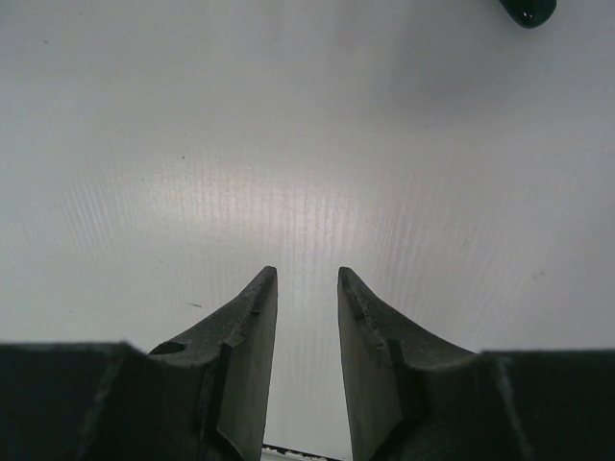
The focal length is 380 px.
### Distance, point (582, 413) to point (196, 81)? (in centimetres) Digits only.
19.1

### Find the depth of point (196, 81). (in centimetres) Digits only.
18.1

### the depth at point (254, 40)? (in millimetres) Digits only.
167

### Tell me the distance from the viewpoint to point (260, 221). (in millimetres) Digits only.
220

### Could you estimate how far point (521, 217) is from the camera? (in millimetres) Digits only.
192

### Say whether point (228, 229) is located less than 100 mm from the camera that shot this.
No.

